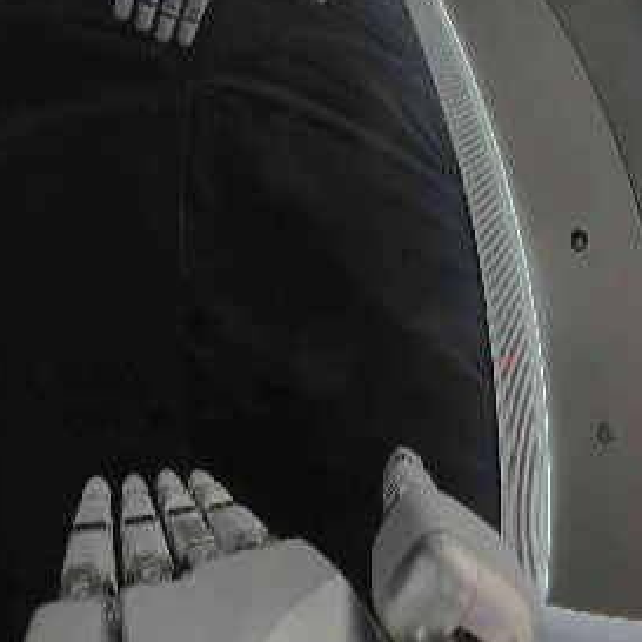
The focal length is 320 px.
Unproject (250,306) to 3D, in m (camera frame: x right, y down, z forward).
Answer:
(-0.169, -0.029, 0.751)

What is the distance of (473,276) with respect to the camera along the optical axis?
1353mm

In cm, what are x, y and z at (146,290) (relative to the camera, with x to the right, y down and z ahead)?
(-36.3, -5.8, 60.1)

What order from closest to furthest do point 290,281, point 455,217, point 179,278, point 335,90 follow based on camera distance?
point 179,278 < point 290,281 < point 335,90 < point 455,217

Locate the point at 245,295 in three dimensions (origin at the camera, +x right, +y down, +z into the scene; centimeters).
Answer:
(-18.0, -5.2, 74.8)

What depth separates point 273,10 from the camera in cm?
100.7

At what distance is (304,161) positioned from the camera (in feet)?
3.06

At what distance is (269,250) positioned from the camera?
80.7cm

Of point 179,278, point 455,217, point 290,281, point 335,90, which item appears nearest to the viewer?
point 179,278

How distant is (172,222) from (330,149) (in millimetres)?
576

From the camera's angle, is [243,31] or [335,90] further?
[335,90]

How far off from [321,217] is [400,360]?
436mm

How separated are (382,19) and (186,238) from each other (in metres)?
1.60

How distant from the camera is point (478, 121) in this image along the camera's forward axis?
4.732ft

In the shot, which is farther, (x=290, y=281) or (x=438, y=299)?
(x=438, y=299)

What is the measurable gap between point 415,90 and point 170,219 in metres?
1.40

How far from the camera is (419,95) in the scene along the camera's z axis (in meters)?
1.48

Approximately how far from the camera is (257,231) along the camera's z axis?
0.80 meters

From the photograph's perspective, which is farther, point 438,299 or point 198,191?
point 438,299

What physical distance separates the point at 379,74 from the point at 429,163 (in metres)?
0.40

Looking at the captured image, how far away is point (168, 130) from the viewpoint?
2.237 feet

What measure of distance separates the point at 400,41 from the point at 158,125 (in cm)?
152.2

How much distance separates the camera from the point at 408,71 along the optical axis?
149.3 centimetres
